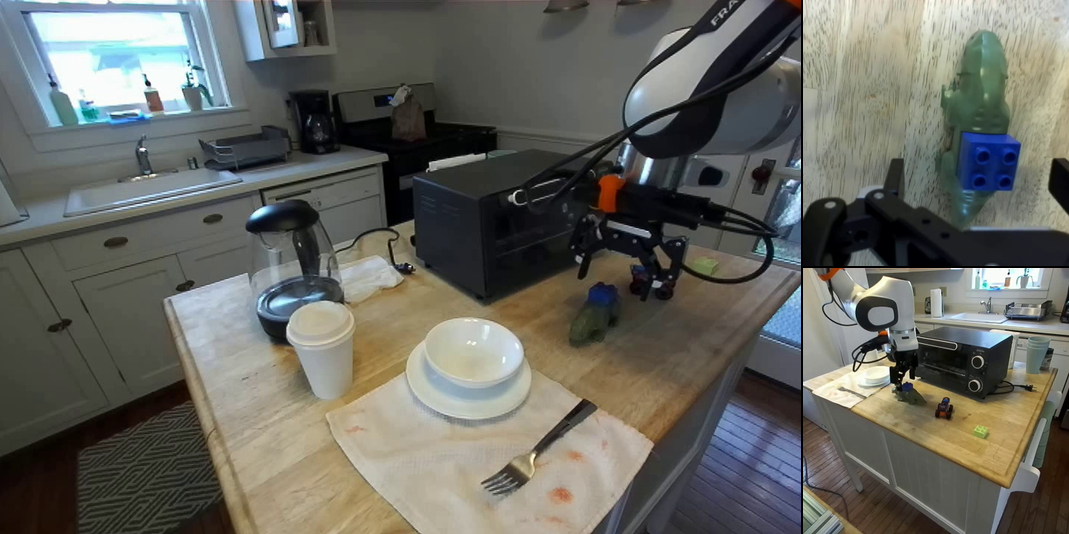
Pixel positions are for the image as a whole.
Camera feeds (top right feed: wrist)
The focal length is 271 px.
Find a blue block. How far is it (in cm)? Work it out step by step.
Position in the image: (989, 163)
Edge pixels: (957, 160), (1017, 164)
Size in the image = sqrt((1017 - 957)^2 + (164 - 160)^2) = 60 px
Physical size: about 3.6 cm
Depth = focal length * physical size / size in the image = 271 * 3.6 / 60 = 16.3 cm
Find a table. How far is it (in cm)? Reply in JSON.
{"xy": [855, 111], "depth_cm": 22.0}
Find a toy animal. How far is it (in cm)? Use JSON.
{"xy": [981, 97], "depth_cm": 17.3}
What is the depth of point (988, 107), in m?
0.173
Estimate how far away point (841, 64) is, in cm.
21.0
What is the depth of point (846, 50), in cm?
20.8
